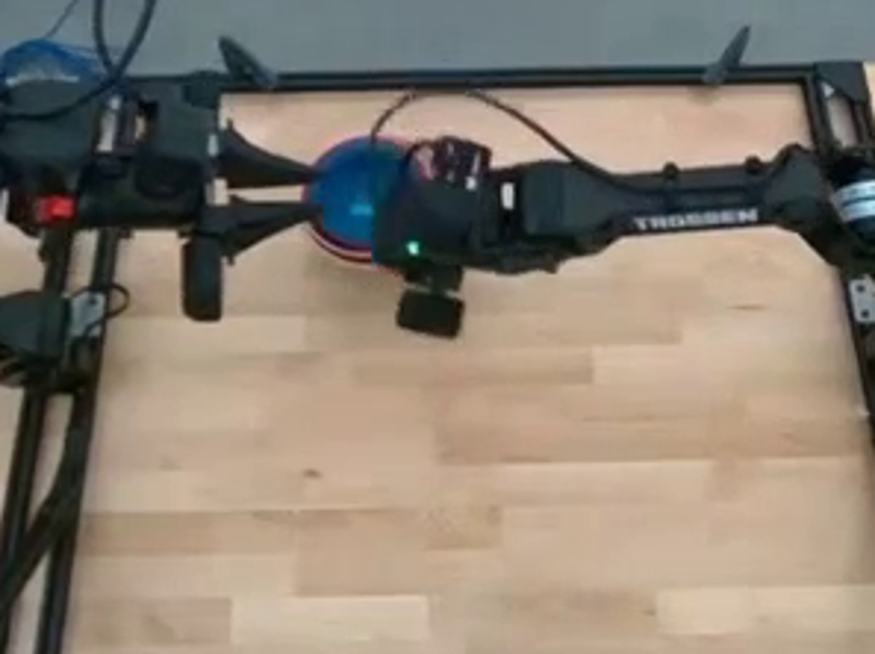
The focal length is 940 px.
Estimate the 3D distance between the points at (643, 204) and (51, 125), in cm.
41.2
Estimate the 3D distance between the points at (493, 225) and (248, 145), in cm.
19.5
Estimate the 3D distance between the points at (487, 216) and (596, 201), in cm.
8.7
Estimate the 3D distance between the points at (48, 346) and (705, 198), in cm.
63.4
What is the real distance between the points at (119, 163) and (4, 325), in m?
0.341
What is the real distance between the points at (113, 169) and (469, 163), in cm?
33.5
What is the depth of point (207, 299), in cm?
63.2
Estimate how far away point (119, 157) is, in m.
0.652
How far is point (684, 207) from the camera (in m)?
0.698
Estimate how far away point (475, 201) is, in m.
0.744
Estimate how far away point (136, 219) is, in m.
0.656
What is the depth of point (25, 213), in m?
0.641
